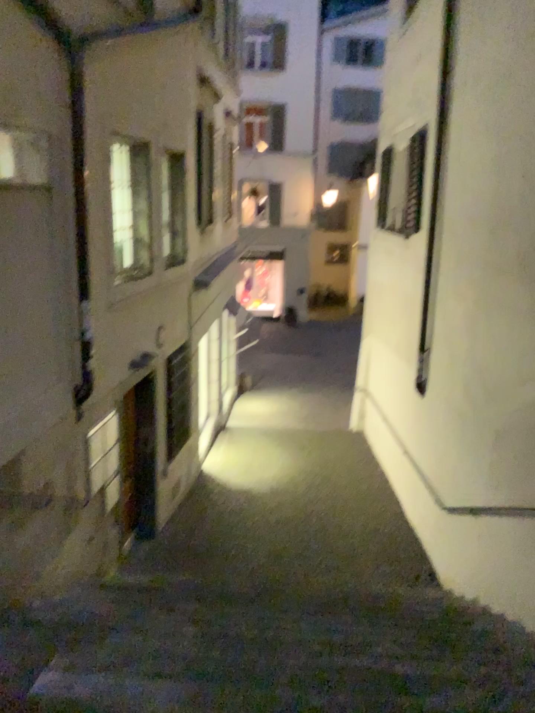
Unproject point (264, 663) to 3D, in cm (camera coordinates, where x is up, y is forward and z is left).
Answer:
(-138, 260, 1)

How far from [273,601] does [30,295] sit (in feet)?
8.86

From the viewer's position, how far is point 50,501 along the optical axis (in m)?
4.38

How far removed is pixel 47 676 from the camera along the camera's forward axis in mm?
2238

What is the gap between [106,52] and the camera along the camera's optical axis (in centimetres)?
447

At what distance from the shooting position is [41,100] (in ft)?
12.7

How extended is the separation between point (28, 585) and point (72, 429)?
1.15 m

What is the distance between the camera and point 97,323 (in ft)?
15.6

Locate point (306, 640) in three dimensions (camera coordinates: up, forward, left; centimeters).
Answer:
(-150, 306, -21)

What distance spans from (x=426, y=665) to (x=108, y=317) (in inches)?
137

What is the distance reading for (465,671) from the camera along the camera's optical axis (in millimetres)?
2672

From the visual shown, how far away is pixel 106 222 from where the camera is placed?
468 cm

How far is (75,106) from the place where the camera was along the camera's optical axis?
4.27 m

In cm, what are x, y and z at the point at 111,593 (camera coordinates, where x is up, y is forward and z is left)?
(-177, 428, 112)

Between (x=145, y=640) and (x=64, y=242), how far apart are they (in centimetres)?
281

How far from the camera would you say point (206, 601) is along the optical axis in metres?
4.09
